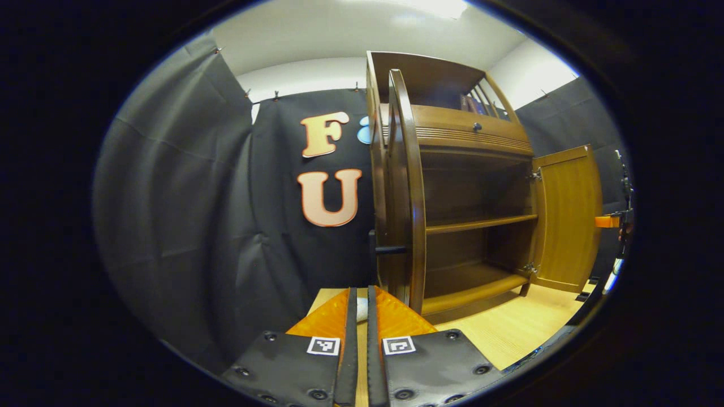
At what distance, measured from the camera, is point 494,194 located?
23.55 inches

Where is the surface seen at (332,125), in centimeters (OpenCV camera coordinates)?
(-14.2, -45.8, 81.4)

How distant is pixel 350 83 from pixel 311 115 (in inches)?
15.54

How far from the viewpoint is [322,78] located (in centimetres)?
89.5

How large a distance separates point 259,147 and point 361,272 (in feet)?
2.928

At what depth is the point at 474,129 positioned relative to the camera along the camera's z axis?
319 millimetres

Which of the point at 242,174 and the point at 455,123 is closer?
the point at 455,123

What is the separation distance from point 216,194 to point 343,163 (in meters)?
0.611

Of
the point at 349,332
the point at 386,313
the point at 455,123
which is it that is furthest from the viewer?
the point at 455,123

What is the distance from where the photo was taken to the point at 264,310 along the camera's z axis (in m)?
0.674

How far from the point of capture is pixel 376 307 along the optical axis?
0.321ft

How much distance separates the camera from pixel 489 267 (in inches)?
21.63

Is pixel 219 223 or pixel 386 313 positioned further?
pixel 219 223

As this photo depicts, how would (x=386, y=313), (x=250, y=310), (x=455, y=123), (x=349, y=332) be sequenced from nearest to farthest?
1. (x=349, y=332)
2. (x=386, y=313)
3. (x=455, y=123)
4. (x=250, y=310)

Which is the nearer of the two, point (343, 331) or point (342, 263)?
point (343, 331)

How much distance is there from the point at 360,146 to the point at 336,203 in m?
0.325

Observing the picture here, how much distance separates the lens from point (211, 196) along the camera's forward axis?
57.8 cm

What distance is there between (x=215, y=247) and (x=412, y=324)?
0.821m

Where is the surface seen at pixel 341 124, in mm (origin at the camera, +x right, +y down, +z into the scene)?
(-98, -466, 818)

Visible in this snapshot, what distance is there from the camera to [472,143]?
1.051ft

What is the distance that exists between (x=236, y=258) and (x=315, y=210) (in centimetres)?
47.2

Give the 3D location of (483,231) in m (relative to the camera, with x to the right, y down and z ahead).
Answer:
(0.522, 0.123, 0.634)

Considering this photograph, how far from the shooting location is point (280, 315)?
0.727m
